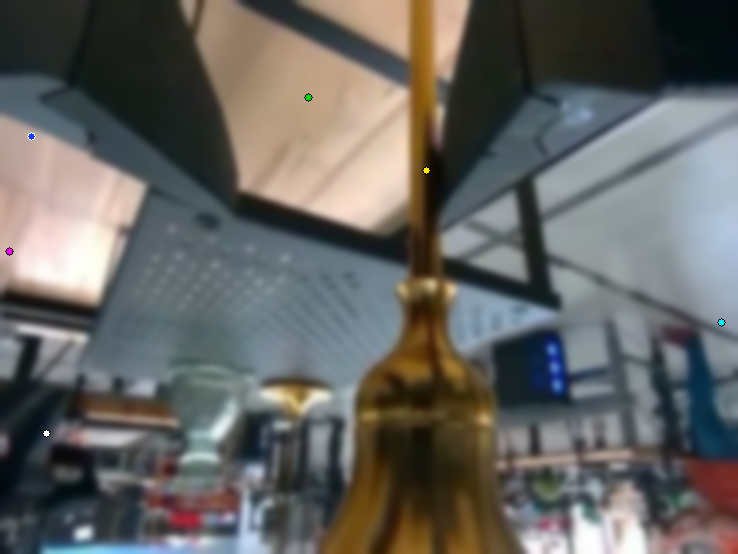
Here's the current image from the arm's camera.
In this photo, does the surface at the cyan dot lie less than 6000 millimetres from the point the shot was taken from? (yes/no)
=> Yes
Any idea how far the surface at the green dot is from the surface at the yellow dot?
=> 241 millimetres
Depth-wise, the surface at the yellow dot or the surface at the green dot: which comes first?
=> The surface at the yellow dot
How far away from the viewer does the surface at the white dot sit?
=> 370 millimetres
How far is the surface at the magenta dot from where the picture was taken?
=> 522 millimetres
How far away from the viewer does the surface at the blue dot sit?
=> 355 millimetres
